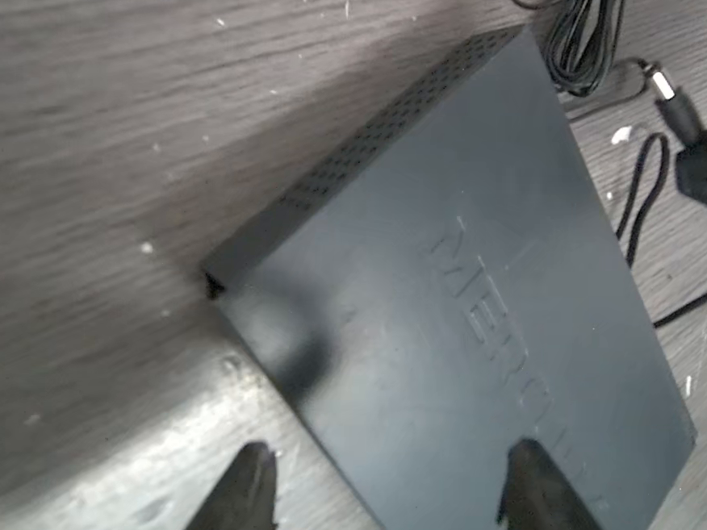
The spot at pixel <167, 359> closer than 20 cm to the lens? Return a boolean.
true
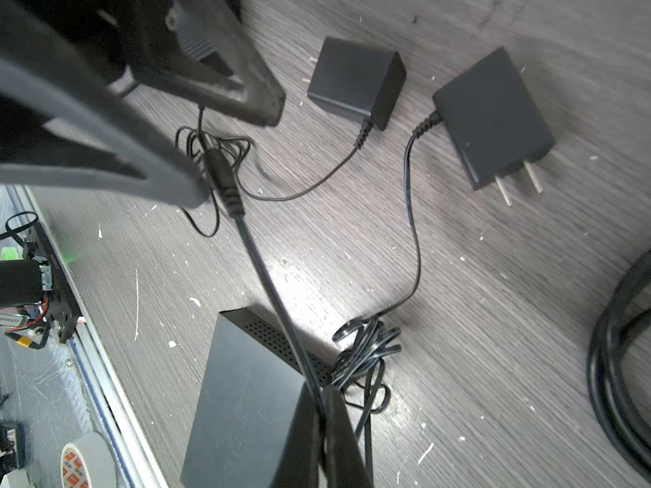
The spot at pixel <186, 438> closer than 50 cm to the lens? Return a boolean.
true
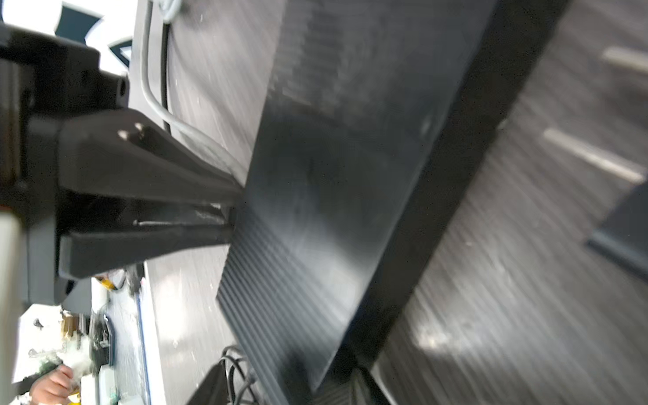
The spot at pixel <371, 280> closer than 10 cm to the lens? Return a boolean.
true
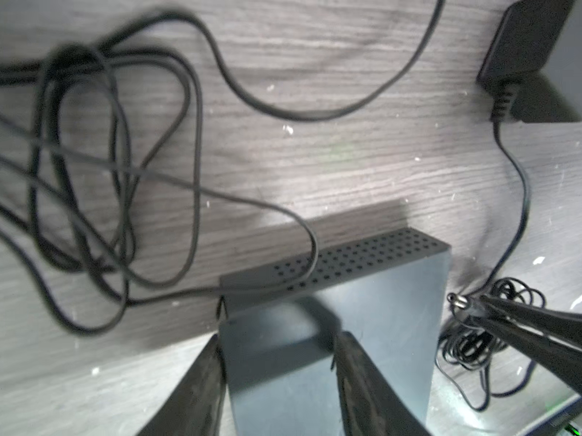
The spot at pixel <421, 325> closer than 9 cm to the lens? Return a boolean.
false
